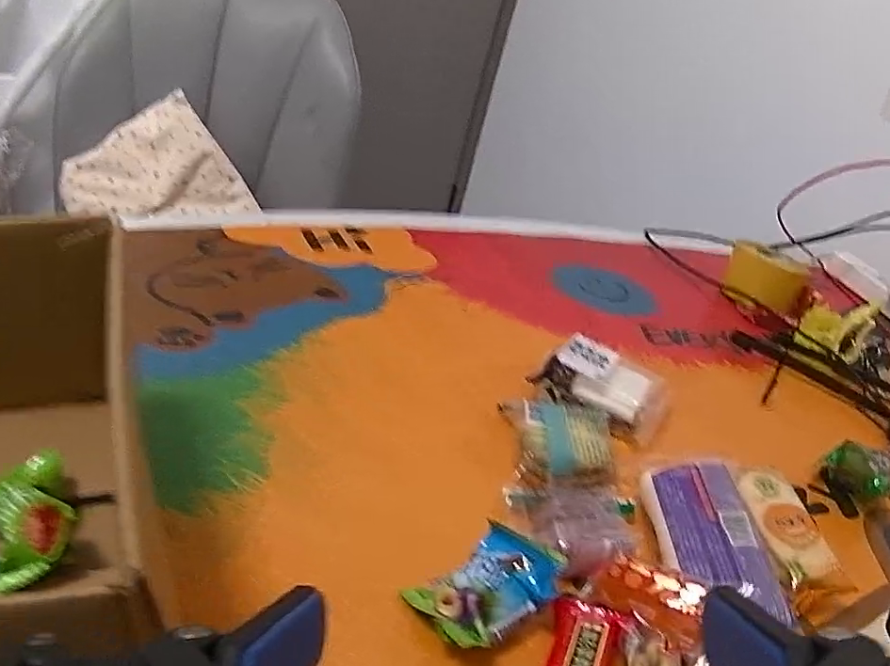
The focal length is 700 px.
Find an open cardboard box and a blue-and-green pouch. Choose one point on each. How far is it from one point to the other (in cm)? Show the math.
Open cardboard box: at (121, 403), depth ~ 17.0 cm
Blue-and-green pouch: at (491, 582), depth ~ 25.6 cm
Difference in the image plane ~ 11.7 cm
Depth difference = 25.6 - 17.0 = 8.6 cm
Distance = sqrt(difference in the image plane**2 + depth difference**2) = sqrt(11.7**2 + 8.6**2) = 14.5 cm
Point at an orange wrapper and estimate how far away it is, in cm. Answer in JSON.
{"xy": [651, 587], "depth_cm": 27.3}
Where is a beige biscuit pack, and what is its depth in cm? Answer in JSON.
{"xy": [792, 535], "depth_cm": 33.3}
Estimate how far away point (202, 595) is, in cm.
24.4
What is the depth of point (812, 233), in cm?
103.3
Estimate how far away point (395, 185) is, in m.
2.05
